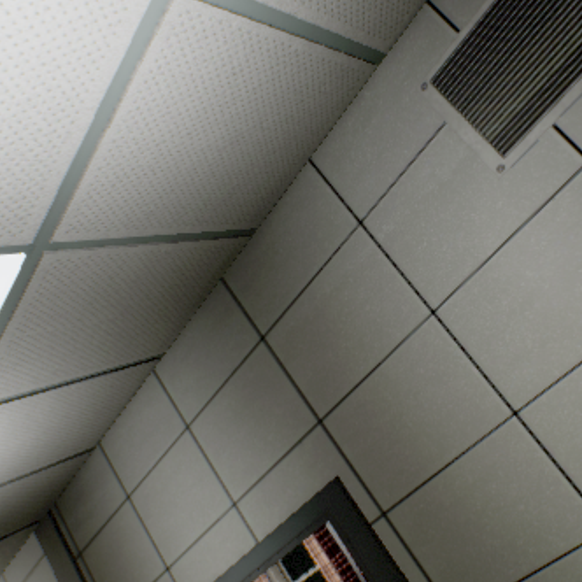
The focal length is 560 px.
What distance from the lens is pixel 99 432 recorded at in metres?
3.69

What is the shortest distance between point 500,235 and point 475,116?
44 centimetres

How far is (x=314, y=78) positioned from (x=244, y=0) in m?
0.47

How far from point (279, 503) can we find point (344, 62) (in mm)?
2097

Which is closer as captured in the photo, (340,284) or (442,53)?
(442,53)

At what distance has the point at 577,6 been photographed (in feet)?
5.38

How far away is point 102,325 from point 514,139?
1889mm

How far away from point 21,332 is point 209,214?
2.67 ft

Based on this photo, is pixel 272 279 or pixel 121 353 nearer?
pixel 272 279

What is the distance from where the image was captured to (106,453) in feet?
12.7

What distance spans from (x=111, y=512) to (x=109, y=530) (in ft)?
0.43

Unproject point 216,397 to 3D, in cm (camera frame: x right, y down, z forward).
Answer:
(-36, 55, 309)

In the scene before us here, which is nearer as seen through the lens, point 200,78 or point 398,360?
point 200,78

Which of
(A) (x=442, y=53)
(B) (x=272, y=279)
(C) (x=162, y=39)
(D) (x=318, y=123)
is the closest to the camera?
(C) (x=162, y=39)

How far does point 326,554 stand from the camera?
31.1 ft

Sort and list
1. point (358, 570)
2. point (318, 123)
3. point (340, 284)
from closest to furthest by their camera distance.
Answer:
1. point (318, 123)
2. point (340, 284)
3. point (358, 570)

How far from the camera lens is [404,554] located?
2.43 metres

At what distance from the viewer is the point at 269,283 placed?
2.73 metres

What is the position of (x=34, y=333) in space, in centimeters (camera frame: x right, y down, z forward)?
(-96, 15, 240)

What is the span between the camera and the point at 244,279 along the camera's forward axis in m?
2.84

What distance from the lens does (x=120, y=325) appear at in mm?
2726

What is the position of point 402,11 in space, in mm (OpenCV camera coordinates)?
(409, -1021, 1947)

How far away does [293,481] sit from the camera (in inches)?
111
